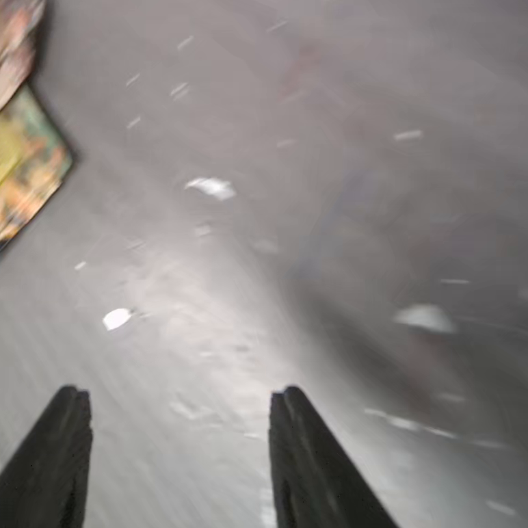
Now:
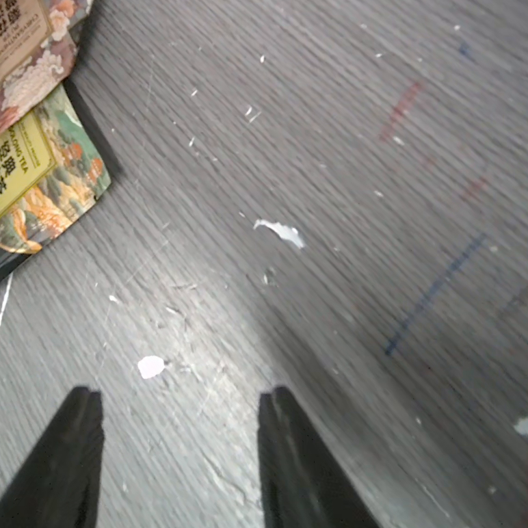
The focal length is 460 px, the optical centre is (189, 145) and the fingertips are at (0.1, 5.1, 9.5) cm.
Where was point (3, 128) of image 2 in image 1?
out of view
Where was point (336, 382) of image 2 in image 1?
[266, 305]
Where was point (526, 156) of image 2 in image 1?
[398, 94]
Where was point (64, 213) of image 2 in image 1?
[34, 198]
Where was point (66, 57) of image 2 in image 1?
[22, 63]
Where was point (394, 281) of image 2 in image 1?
[302, 214]
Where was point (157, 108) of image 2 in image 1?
[104, 96]
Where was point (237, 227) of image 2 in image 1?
[175, 189]
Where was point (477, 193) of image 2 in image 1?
[362, 131]
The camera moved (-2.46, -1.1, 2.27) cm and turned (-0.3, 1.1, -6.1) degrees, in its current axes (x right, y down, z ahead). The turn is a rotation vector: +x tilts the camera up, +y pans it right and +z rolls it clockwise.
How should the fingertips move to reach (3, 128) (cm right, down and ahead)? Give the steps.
In image 1: out of view, so can't triangulate
Estimated depth ≈ 18.0 cm
Right of the camera = (x − centre x) × depth / focal length = (3 − 189) × 18.0 / 460 = -7.3 cm
Down from the camera = (y − centre y) × depth / focal length = (128 − 145) × 18.0 / 460 = -0.7 cm
From the fingertips = (right, down, depth) − fingertips = (-7.3, -0.7, 18.0) − (0.1, 5.1, 9.5) = (-7.4, -5.8, 8.5) cm
Would closing now pinch that exact spot? no
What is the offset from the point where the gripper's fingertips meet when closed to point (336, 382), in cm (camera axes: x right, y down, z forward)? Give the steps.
In image 1: (266, 305)
Lens distortion: small
With the camera's turn undone = (266, 305) rotated by (0.3, -1.1, 6.1) degrees = (240, 309)
Disparity in x = 240 − 336 = -96 px
Pixels from centre = 240 − 189 = 51 px
Depth = (focal length × move right − pixels from centre × move ahead) / disparity = (460 × (-2.46) − 51 × 2.27) / (-96) = (-1131.6 − 115.77) / (-96) = -1247.37 / (-96) = 13.0 cm
Right of the camera ≈ 4.2 cm
Down from the camera ≈ 6.3 cm
From the fingertips = (right, down, depth) − fingertips = (4.2, 6.3, 13.0) − (0.1, 5.1, 9.5) = (4.1, 1.2, 3.5) cm
Would closing now pinch that exact spot? no
